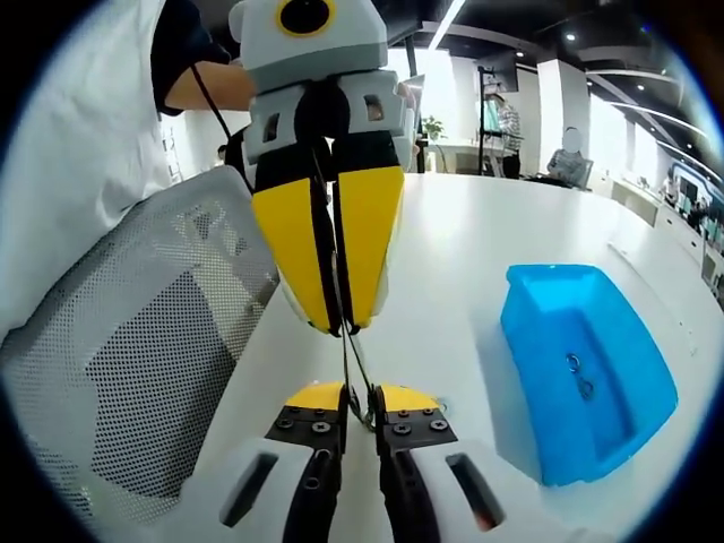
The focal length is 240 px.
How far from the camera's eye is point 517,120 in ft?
5.401

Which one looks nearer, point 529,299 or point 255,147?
point 255,147

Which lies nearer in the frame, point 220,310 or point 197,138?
point 220,310

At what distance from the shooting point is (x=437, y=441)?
2.40 inches

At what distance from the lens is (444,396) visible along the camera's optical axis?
14.0cm

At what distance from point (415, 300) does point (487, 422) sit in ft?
0.429

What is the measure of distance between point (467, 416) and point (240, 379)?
0.169 meters

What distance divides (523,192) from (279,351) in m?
0.666

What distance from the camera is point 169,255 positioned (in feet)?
0.600

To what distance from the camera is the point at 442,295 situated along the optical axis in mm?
224

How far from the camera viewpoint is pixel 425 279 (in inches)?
9.74

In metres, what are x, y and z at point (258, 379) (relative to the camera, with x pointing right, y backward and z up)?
(-0.081, -0.161, -0.080)

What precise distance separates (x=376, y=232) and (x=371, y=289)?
0.050ft

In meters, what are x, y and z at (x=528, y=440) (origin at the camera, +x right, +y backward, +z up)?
(0.106, -0.098, -0.105)

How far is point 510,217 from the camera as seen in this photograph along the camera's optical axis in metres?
0.374

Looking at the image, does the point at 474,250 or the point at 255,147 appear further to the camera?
the point at 474,250

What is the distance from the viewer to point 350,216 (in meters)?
0.065

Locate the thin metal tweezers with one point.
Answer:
(346, 363)
